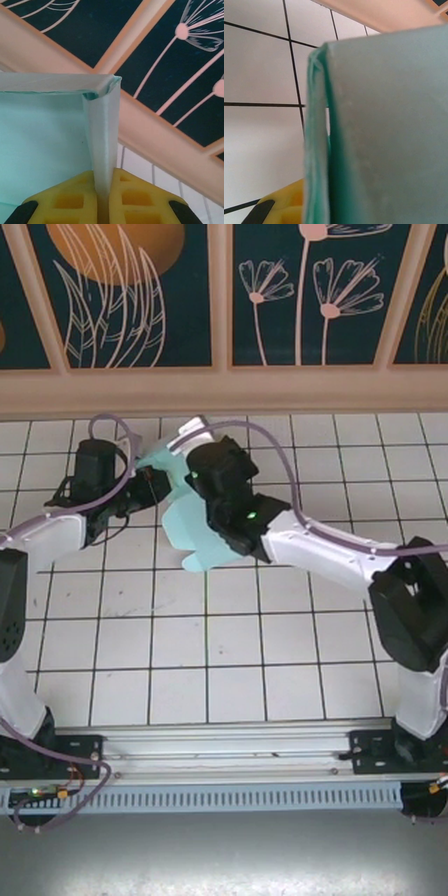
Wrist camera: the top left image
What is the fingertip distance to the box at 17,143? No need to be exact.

It measures 8cm.

